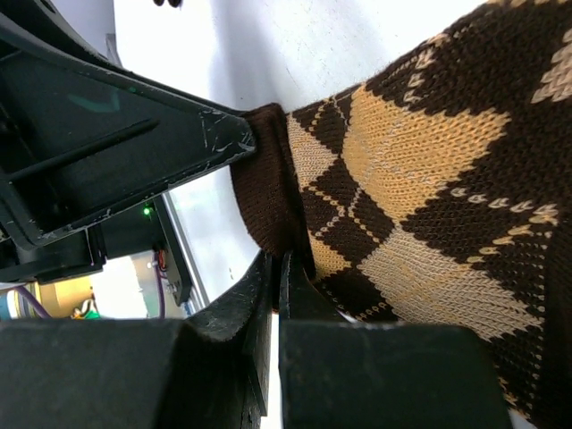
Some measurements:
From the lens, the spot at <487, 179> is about 7.0 cm away.
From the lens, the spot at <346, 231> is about 11.1 cm away.
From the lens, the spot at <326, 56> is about 11.9 cm away.
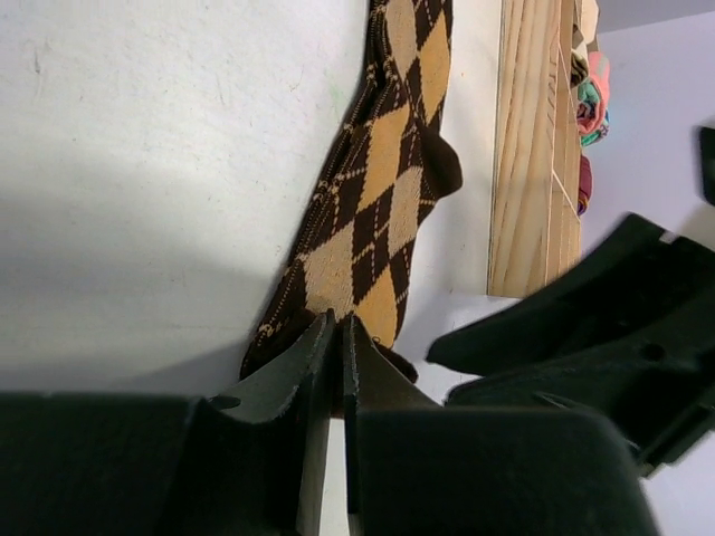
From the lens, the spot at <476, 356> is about 21.3 cm away.
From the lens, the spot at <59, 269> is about 8.8 cm away.
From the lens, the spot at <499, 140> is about 39.1 cm away.
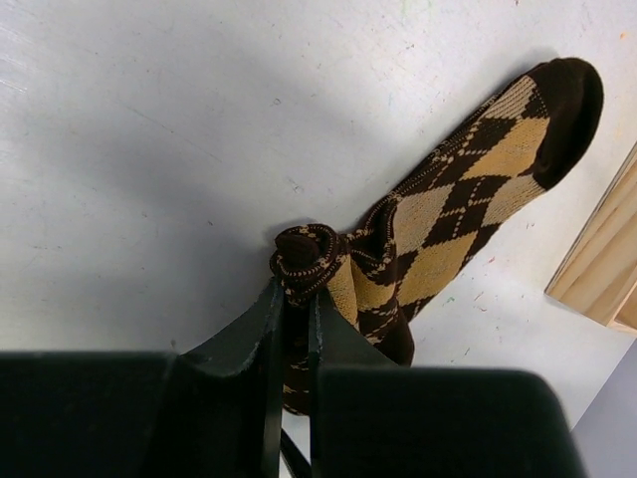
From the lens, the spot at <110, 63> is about 10.4 cm away.
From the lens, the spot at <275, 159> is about 14.2 cm away.
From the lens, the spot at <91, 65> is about 10.2 cm away.
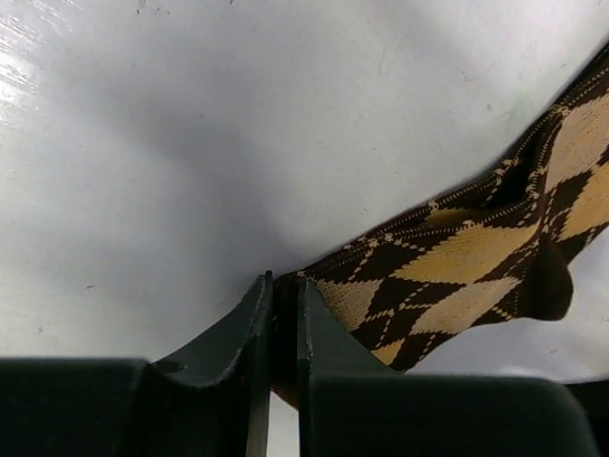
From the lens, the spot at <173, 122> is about 11.6 cm away.
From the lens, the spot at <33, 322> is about 13.1 cm away.
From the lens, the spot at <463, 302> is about 18.0 cm away.
